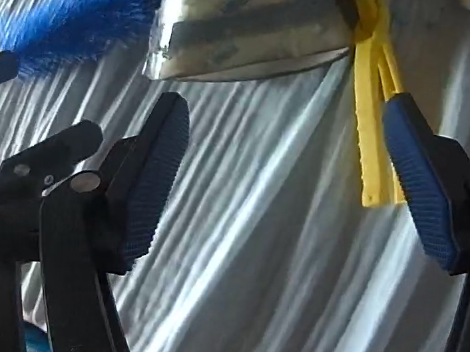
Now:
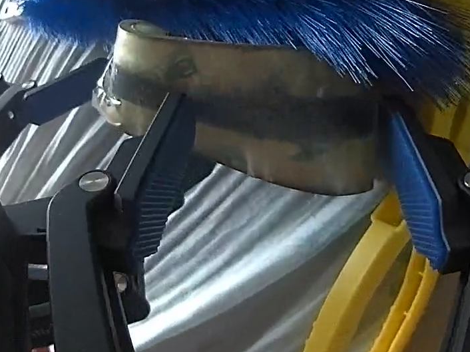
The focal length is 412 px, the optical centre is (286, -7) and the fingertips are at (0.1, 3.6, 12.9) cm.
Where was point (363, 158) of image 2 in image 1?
[344, 28]
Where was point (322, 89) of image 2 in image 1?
out of view
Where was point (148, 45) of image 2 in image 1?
out of view
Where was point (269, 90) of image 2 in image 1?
out of view
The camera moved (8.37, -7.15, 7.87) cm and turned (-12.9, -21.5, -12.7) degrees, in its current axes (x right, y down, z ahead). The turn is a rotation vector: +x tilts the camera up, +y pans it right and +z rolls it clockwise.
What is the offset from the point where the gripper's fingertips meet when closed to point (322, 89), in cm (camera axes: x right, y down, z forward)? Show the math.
Match in image 1: out of view, so can't triangulate
Estimated depth ≈ 11.1 cm
Right of the camera = (x − centre x) × depth ÷ focal length = (322 − 286) × 11.1 ÷ 412 = 1.0 cm
Down from the camera = (y − centre y) × depth ÷ focal length = (89 − (-7)) × 11.1 ÷ 412 = 2.6 cm
Offset = (right, down, depth) − fingertips = (1.0, 2.6, 11.1) − (0.1, 3.6, 12.9) = (0.9, -1.0, -1.8) cm
Would closing now pinch that exact spot? maybe
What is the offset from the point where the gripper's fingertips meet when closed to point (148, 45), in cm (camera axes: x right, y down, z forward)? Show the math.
Match in image 1: out of view, so can't triangulate
Estimated depth ≈ 12.4 cm
Right of the camera ≈ -4.4 cm
Down from the camera ≈ 1.6 cm
Offset = (right, down, depth) − fingertips = (-4.4, 1.6, 12.4) − (0.1, 3.6, 12.9) = (-4.5, -2.0, -0.5) cm
Would closing now pinch that exact spot? no
